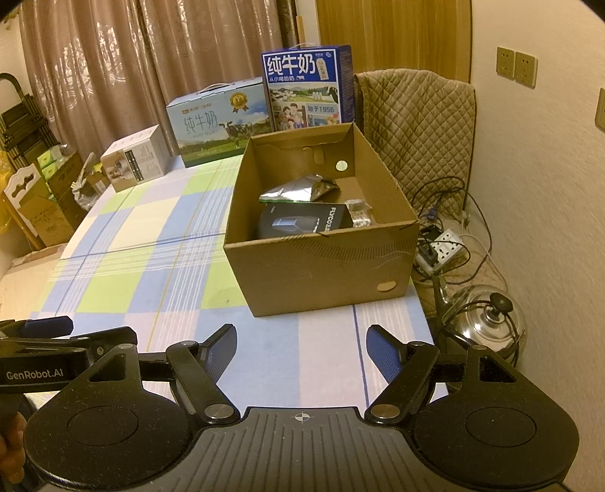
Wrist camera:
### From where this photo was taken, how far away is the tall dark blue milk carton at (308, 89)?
around 622 millimeters

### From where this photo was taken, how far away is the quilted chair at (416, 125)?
around 739 millimeters

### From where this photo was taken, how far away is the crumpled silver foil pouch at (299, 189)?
around 424 millimeters

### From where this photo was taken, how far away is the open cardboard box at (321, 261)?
around 305 millimeters

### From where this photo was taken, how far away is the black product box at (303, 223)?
around 382 millimeters

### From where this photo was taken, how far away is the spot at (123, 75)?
around 1157 millimeters

